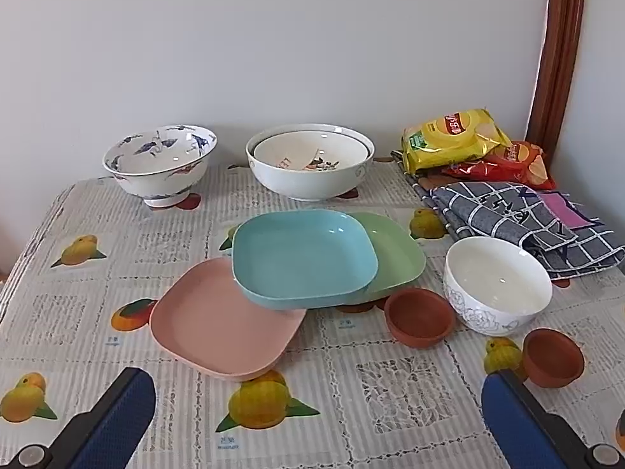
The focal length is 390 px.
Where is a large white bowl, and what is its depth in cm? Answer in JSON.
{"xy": [497, 287], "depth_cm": 41.0}
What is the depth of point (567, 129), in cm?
68.8
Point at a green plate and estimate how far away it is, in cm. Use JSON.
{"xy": [401, 258], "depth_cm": 46.7}
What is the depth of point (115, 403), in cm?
8.4
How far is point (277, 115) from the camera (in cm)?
66.1
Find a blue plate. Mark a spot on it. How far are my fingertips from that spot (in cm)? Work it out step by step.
Where the fingertips would meet: pixel (318, 363), depth: about 13.1 cm
Blue plate: pixel (313, 258), depth: about 41.9 cm
Forward = object depth - fingertip depth = 41.9 - 13.1 = 28.8 cm
Right of the fingertips: about -0.6 cm
Down from the fingertips: about -3.7 cm
Distance = sqrt(forward^2 + right^2 + down^2) = sqrt(28.8^2 + (-0.6)^2 + (-3.7)^2) = 29.0 cm
